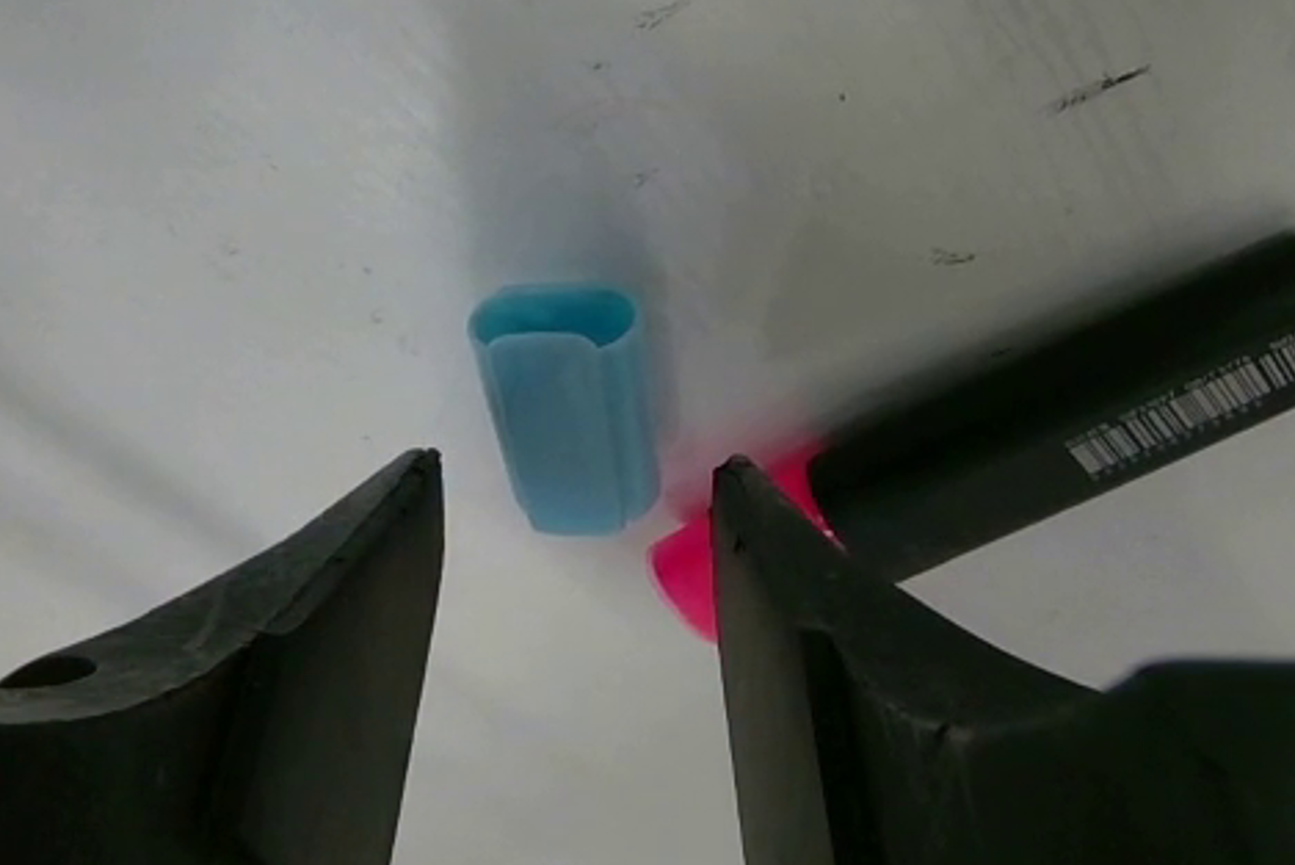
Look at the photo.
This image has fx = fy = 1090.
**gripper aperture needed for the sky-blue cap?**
2.1cm

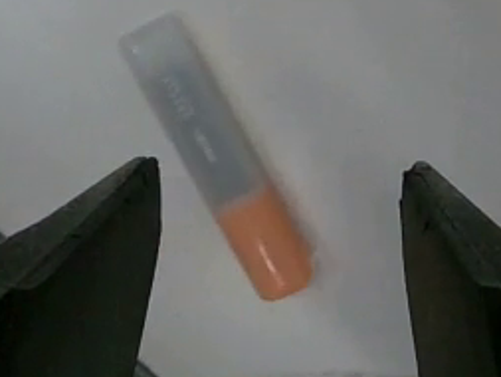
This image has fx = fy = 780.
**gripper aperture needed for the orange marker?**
2.5cm

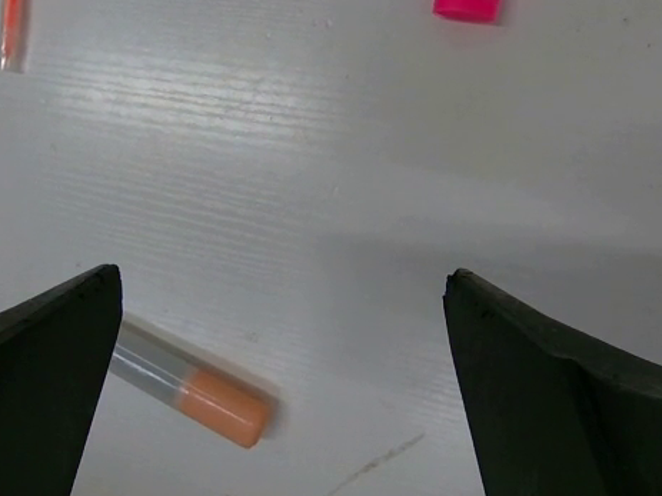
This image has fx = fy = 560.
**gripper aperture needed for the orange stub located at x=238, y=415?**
2.3cm

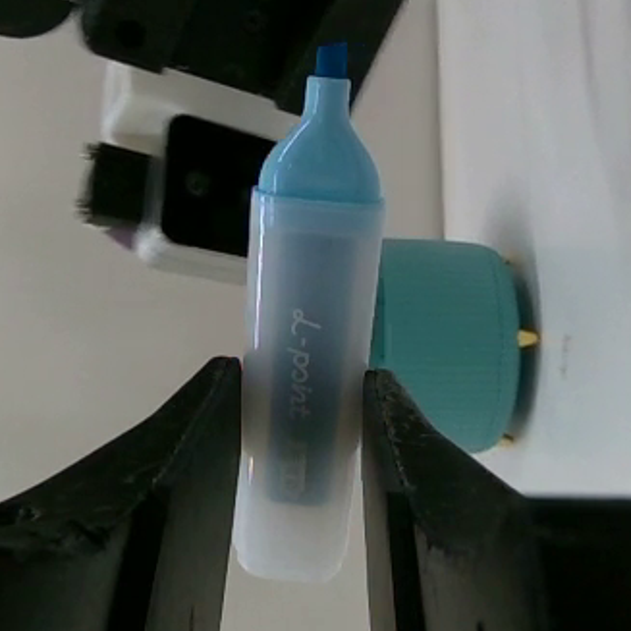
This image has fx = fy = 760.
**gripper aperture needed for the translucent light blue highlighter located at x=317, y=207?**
2.3cm

